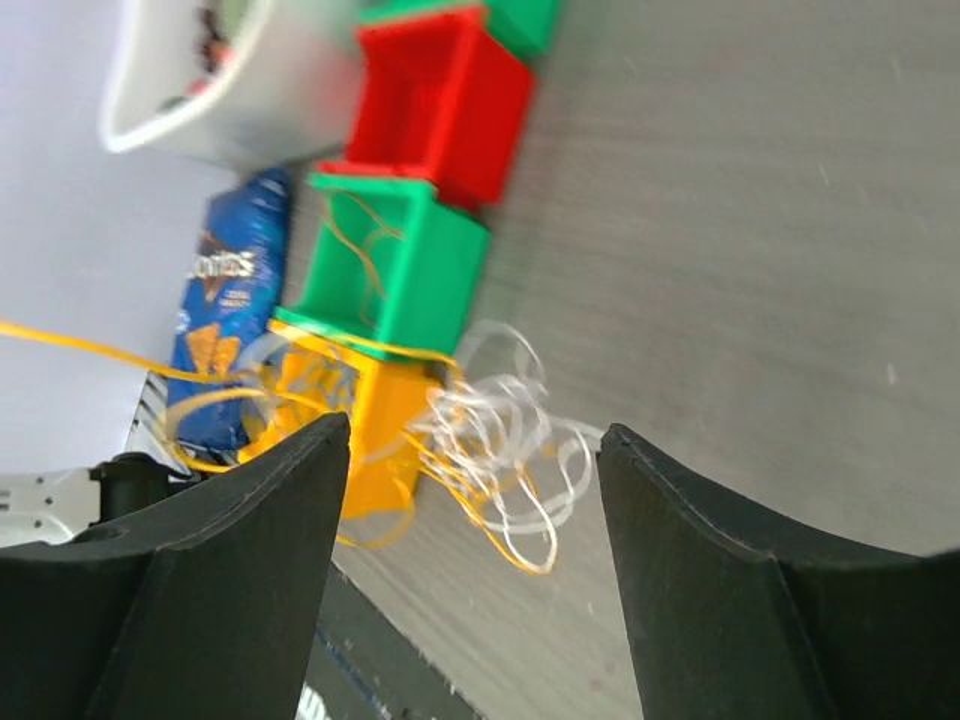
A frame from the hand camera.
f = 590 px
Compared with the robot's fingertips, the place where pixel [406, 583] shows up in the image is lower.
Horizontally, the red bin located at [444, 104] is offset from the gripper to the left.
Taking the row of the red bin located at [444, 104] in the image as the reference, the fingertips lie below it.
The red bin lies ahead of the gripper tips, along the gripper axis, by 29.1 cm.
